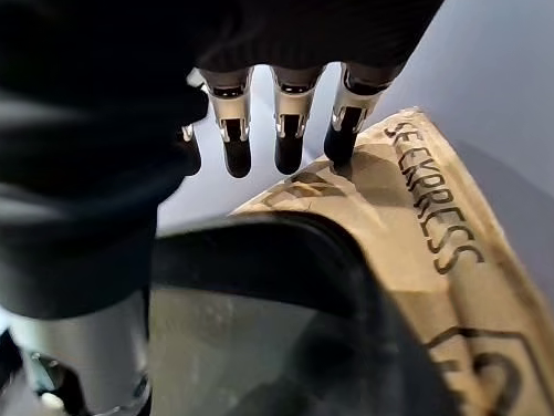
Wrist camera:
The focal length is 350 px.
Query: how much further back is point column 374, row 188 compared to point column 396, row 260
Result: 25 mm
Query: Which of these is closer to the viewer: point column 528, row 290 or point column 92, row 349?
Result: Point column 92, row 349
Query: In this picture, how far from the camera is point column 31, row 357?
Result: 72 mm
